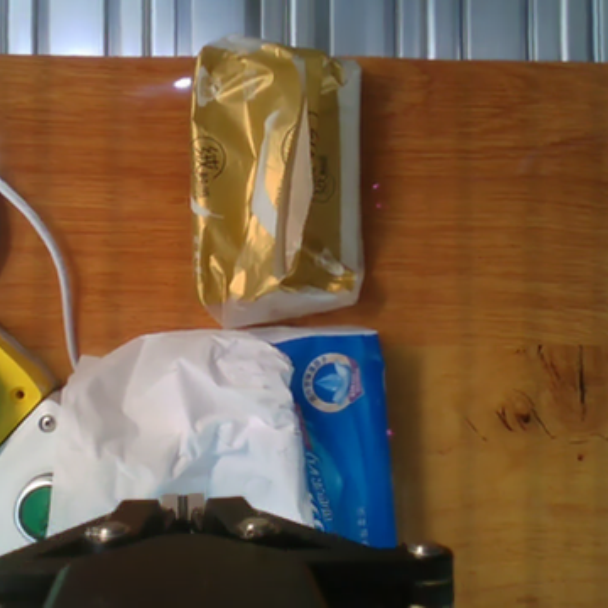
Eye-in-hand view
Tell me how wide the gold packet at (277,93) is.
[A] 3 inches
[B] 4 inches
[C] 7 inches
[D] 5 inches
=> B
